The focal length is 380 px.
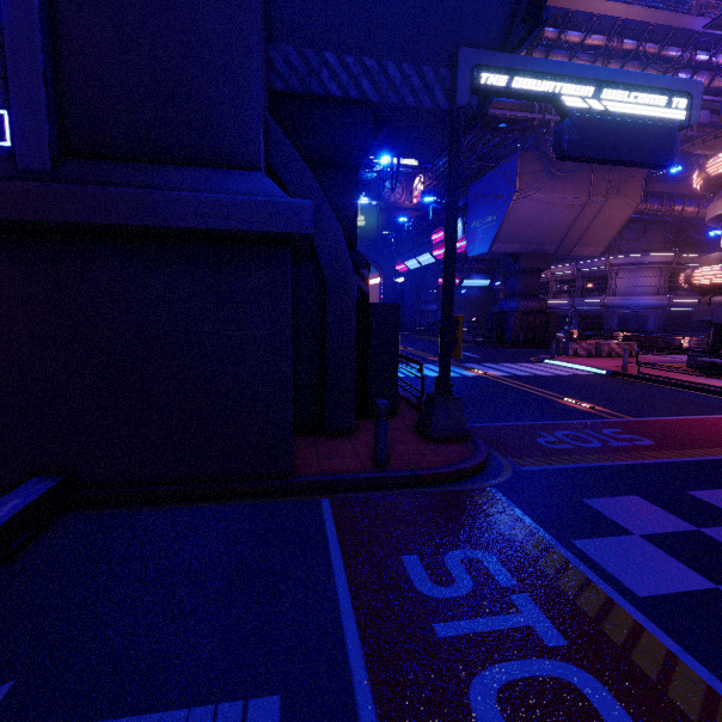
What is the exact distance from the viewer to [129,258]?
494 cm

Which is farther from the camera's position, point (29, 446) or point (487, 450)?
point (487, 450)

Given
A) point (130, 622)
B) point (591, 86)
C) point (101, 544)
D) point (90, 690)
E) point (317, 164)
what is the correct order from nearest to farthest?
point (90, 690)
point (130, 622)
point (101, 544)
point (591, 86)
point (317, 164)

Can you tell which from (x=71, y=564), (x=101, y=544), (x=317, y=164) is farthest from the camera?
(x=317, y=164)

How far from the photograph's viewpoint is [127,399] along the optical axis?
5.16 m

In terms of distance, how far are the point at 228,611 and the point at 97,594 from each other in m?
1.31

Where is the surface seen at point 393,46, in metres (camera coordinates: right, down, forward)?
(0.67, -6.47, 7.93)

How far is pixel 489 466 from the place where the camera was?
681 centimetres

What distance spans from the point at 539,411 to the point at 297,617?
929 cm

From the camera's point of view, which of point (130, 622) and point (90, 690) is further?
point (130, 622)

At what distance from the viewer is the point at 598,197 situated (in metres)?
28.1

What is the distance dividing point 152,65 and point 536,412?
10.8 m

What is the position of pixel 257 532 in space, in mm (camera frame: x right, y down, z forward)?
(-1261, 2090, 4610)

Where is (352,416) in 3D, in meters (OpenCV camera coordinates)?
(-0.19, 1.16, 7.90)

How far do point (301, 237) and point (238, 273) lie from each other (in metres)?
1.00

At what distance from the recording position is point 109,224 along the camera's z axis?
4607mm

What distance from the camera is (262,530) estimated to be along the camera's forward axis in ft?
15.3

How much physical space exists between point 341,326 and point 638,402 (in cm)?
1049

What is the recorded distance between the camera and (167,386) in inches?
206

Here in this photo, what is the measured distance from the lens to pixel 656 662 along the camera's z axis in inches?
119

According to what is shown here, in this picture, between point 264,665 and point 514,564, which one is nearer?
point 264,665

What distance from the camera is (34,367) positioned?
4.89 metres

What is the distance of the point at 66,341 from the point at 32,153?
2.36m
